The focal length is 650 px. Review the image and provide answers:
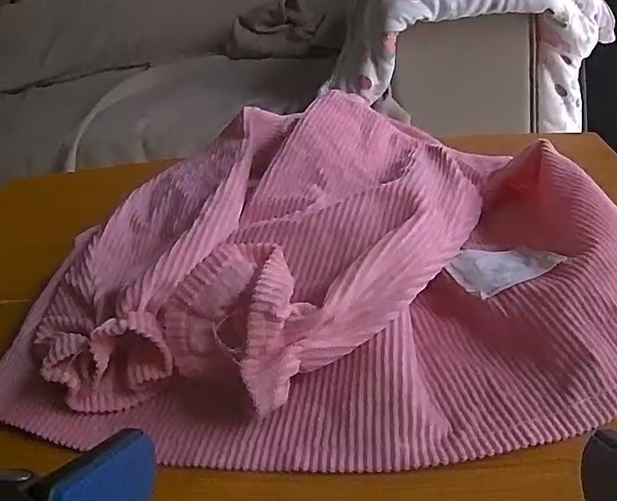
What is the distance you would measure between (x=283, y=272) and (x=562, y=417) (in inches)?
4.93

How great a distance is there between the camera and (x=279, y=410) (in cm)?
25.8

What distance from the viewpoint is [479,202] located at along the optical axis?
377 millimetres

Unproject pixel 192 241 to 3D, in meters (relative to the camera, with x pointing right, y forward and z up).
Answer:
(-0.054, 0.306, 0.005)

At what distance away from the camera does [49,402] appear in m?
0.277

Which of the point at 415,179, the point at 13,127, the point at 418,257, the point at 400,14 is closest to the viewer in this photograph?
the point at 418,257

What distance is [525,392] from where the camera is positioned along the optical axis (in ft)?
0.826

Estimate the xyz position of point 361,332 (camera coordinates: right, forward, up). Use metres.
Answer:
(0.022, 0.266, -0.033)

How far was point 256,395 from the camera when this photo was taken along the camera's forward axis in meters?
0.244

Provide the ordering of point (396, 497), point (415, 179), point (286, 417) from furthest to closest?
point (415, 179) > point (286, 417) > point (396, 497)

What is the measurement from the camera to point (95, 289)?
311 mm

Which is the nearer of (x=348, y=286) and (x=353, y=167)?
(x=348, y=286)

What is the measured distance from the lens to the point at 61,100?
144.3cm

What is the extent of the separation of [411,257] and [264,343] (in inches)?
3.35

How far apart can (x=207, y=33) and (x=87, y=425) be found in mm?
1567

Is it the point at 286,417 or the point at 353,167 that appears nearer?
the point at 286,417

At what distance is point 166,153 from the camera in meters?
1.173

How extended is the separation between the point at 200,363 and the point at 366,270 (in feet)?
0.259

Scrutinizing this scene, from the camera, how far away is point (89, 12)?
179.2 cm

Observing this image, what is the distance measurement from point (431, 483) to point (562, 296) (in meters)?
0.109

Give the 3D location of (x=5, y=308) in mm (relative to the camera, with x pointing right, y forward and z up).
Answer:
(-194, 387, -35)

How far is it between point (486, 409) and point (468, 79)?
83.9cm

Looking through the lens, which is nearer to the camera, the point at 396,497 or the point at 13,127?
the point at 396,497
